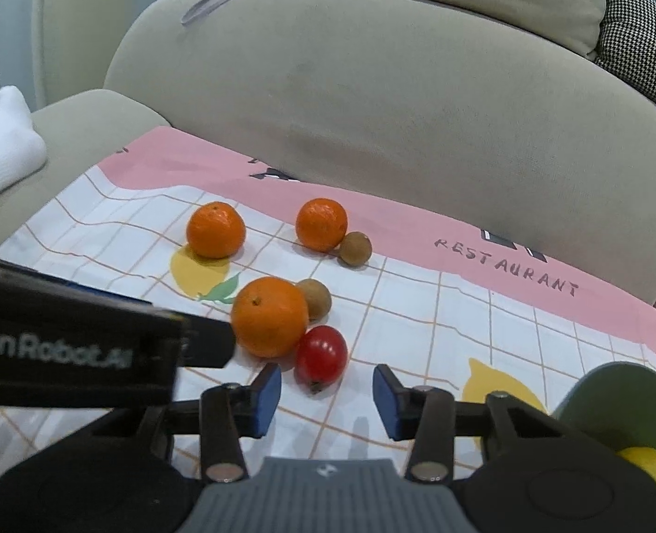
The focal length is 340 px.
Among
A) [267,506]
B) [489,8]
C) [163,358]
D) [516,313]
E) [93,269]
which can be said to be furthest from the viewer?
[489,8]

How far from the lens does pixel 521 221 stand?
1.198 ft

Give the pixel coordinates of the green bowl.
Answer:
(632, 408)

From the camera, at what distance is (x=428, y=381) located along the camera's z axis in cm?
20.1

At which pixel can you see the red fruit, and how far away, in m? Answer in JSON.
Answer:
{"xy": [321, 358], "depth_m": 0.186}

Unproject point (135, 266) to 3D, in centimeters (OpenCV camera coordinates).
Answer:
(-15.6, -0.2, 25.4)

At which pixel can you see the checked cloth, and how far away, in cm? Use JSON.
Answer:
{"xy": [449, 329], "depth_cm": 24.0}

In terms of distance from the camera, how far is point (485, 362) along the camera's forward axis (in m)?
0.221

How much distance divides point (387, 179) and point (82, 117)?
453 millimetres

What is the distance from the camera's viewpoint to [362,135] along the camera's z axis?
15.50 inches

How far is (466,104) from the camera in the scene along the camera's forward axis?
1.148 feet

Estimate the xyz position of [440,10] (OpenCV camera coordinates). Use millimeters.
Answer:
(143, -332, 342)

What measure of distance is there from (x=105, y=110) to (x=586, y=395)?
2.075 ft

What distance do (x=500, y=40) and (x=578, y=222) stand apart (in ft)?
0.796

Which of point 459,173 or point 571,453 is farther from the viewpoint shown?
point 459,173

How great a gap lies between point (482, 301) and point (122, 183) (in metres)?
0.417

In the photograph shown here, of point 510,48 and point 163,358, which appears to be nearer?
point 163,358

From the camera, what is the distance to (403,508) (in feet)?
0.135

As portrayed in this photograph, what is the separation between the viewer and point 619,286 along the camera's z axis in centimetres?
34.1

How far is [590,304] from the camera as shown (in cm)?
29.0
